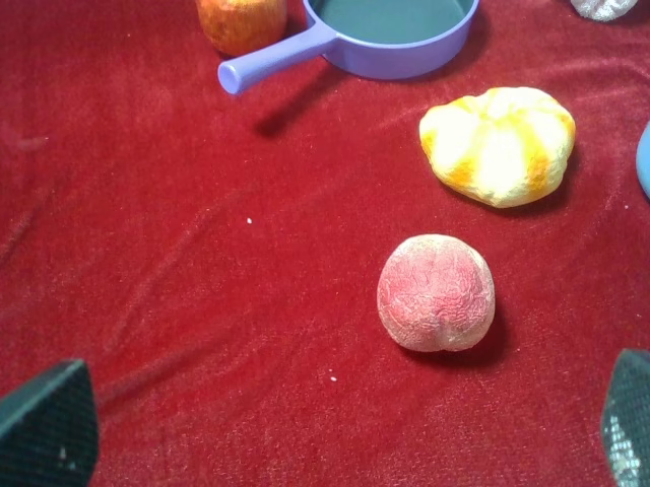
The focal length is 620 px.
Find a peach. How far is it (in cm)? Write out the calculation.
Location: (437, 286)
Endpoints: (377, 293), (494, 293)
Size in pixels = 494 − 377 = 117 px
Physical size ≈ 6.5 cm
Distance from the camera = focal length × physical size / size in pixels = 620 × 6.5 / 117 = 34.4 cm
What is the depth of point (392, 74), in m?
0.500
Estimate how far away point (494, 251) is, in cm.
41.8
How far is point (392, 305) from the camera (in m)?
0.346
